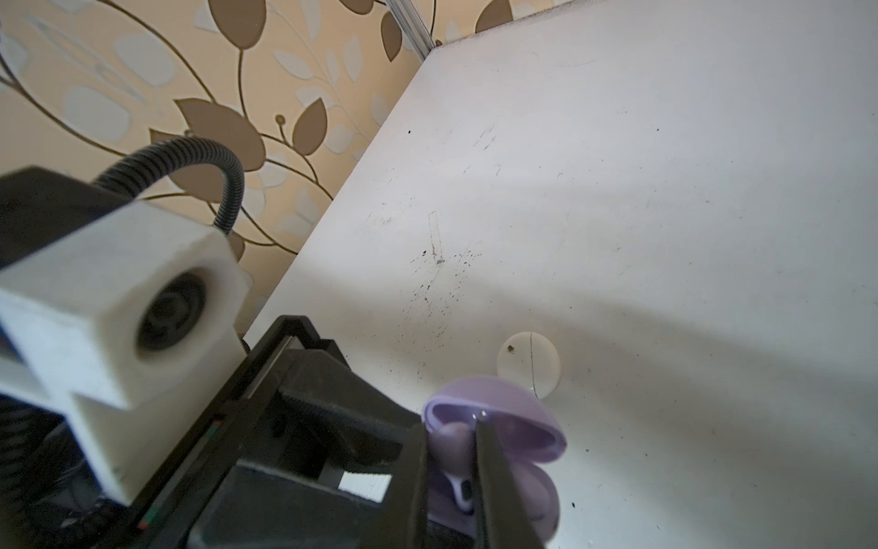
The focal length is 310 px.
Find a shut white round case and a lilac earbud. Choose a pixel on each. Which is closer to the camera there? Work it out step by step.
Shut white round case: pixel (527, 363), depth ≈ 23.5 cm
Lilac earbud: pixel (451, 440), depth ≈ 8.9 cm
Comparison: 8.9 < 23.5
Answer: lilac earbud
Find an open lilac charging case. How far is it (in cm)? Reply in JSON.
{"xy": [539, 490], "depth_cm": 9.4}
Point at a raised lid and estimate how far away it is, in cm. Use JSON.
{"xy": [504, 417], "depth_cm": 9.9}
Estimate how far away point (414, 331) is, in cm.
33.7
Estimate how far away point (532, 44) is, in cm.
47.8
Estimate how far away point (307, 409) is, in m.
0.12
